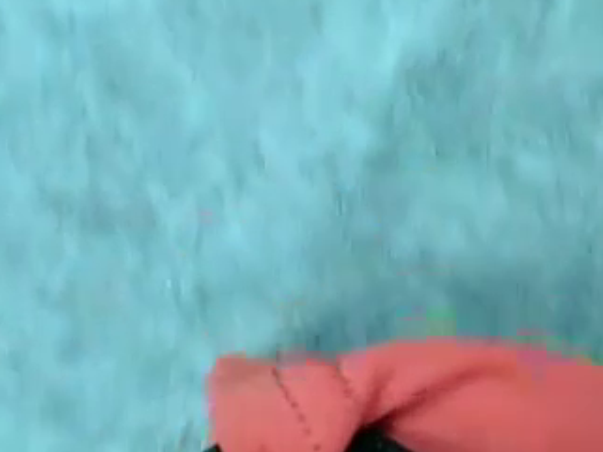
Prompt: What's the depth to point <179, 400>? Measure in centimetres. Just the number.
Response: 18.8

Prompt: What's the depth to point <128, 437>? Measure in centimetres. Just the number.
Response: 18.8

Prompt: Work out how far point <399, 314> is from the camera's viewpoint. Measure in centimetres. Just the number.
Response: 19.0

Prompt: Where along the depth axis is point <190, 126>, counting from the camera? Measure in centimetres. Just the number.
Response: 19.2

